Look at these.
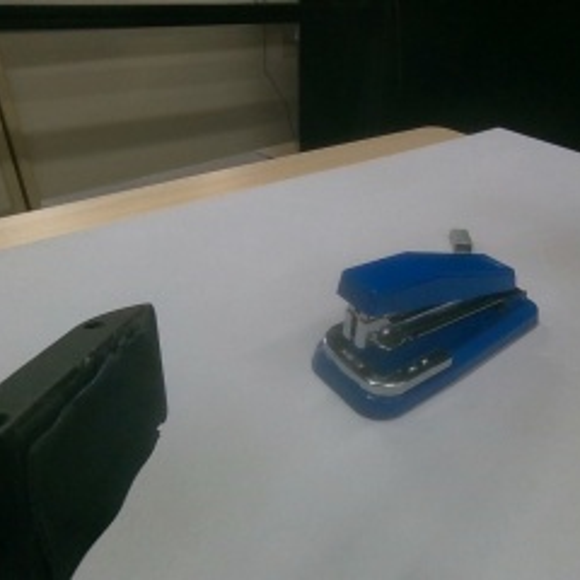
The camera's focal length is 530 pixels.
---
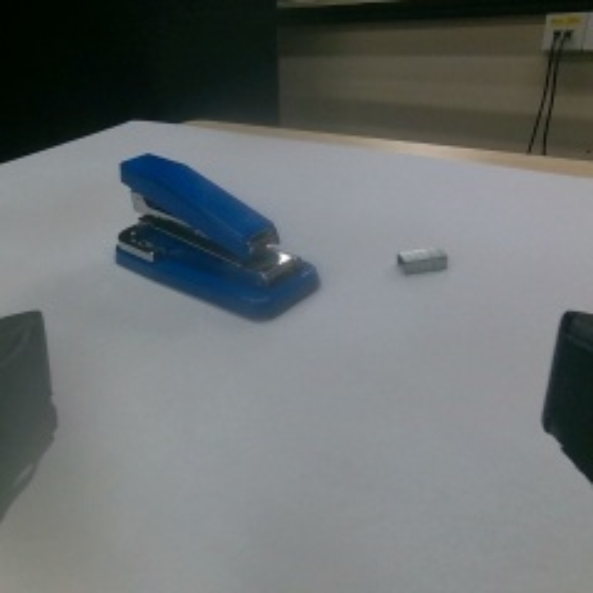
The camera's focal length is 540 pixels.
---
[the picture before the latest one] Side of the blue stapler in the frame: right.
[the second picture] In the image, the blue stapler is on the left.
